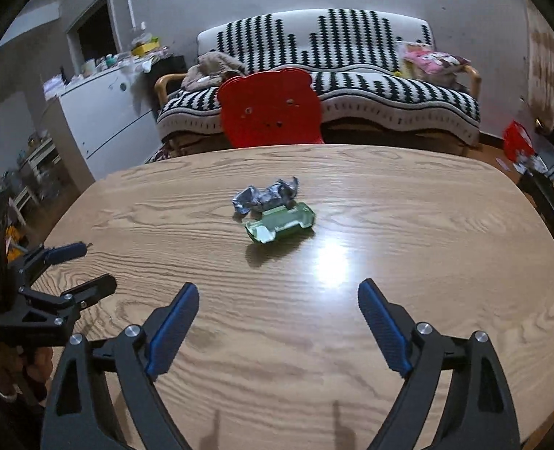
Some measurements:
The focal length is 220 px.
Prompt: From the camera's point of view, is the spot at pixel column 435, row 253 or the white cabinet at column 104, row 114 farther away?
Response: the white cabinet at column 104, row 114

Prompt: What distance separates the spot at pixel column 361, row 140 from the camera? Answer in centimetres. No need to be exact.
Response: about 87 centimetres

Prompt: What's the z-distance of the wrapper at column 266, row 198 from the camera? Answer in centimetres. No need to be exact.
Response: about 27 centimetres

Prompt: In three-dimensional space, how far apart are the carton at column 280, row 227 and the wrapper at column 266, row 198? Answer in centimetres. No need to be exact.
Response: about 5 centimetres

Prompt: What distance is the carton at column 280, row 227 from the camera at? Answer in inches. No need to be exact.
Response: about 10 inches

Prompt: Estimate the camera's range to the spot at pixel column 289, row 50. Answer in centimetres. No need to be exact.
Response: about 106 centimetres

